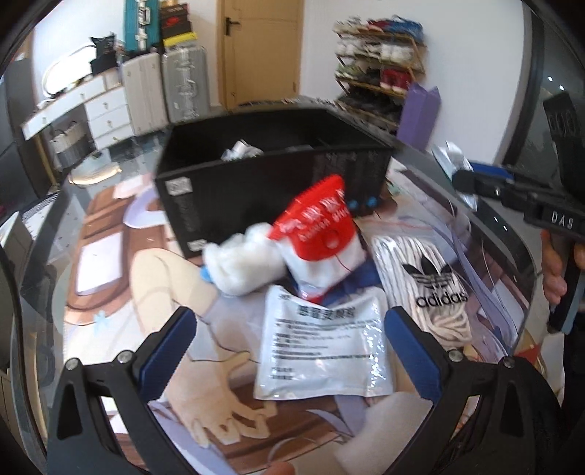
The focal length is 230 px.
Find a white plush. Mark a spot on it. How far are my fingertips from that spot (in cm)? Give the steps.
Where the fingertips would meet: pixel (290, 301), depth ≈ 13.1 cm
White plush: pixel (241, 263), depth ≈ 13.0 cm
Forward = object depth - fingertip depth = 13.0 - 13.1 = -0.1 cm
Right of the fingertips ≈ -2.9 cm
Down from the fingertips ≈ -2.3 cm
Total distance = √(forward² + right² + down²) = √((-0.1)² + (-2.9)² + (-2.3)²) = 3.7 cm
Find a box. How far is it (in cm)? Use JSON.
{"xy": [270, 182], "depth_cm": 14.2}
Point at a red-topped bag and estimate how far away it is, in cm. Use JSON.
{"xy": [318, 227], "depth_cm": 12.7}
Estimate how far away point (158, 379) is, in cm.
6.2
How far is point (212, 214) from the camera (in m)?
0.142
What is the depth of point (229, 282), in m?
0.129
